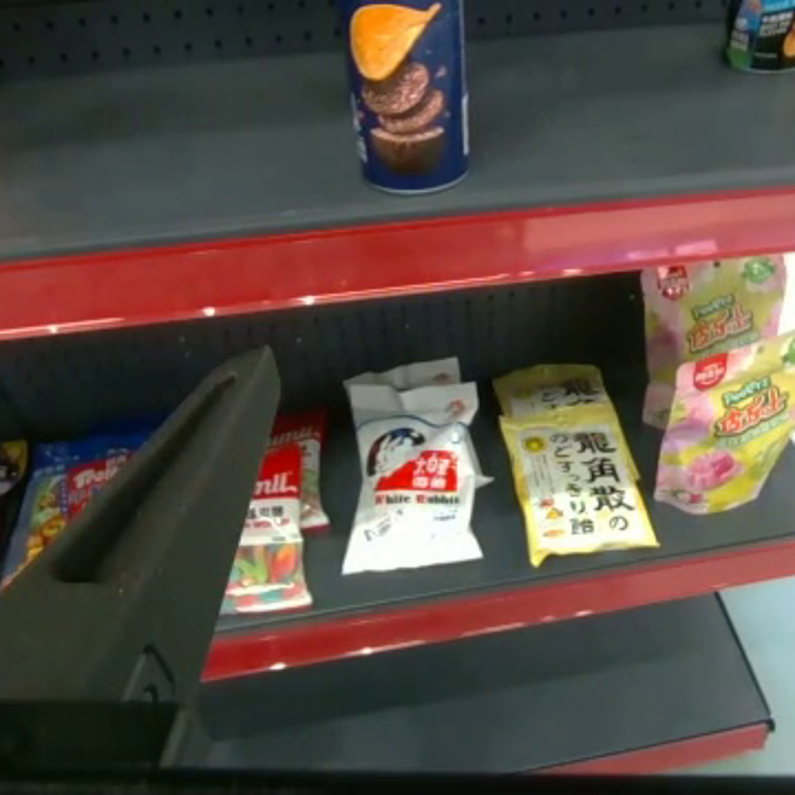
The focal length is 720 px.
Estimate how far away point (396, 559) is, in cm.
73.2
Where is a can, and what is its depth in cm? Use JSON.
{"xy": [405, 34], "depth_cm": 35.6}
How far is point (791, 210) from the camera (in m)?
0.43
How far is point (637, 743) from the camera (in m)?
1.01
